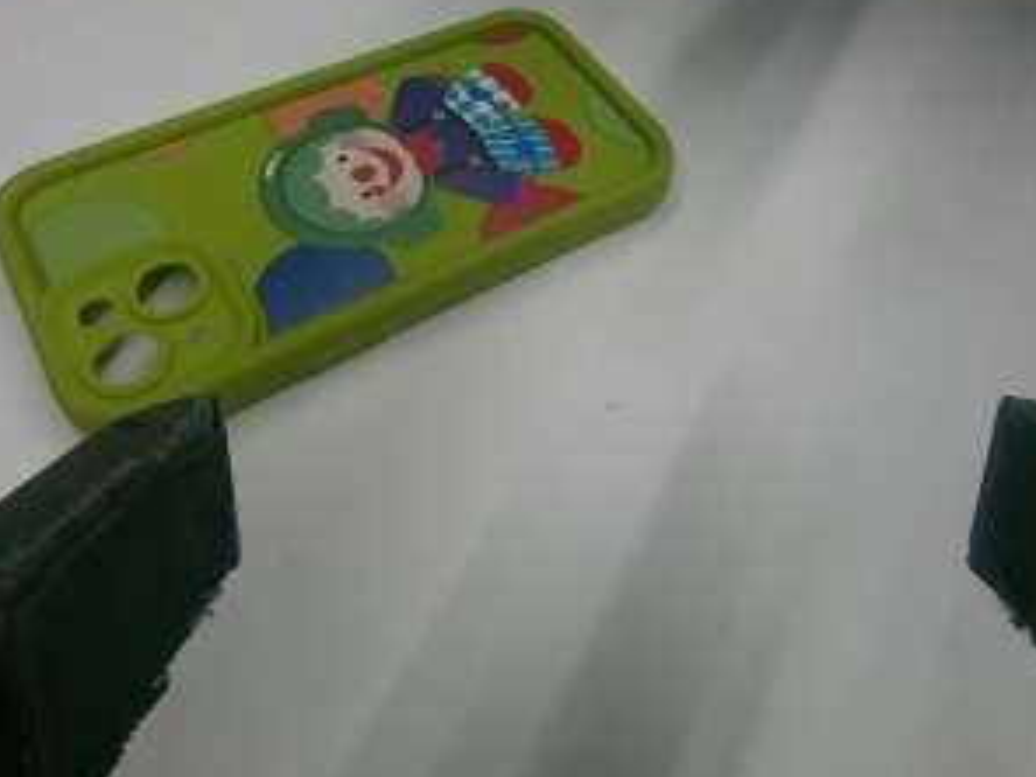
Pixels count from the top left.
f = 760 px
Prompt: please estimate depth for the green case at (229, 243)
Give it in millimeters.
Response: The green case at (229, 243) sits about 167 mm away.

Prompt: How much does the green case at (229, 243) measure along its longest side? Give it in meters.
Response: Around 0.149 m long.

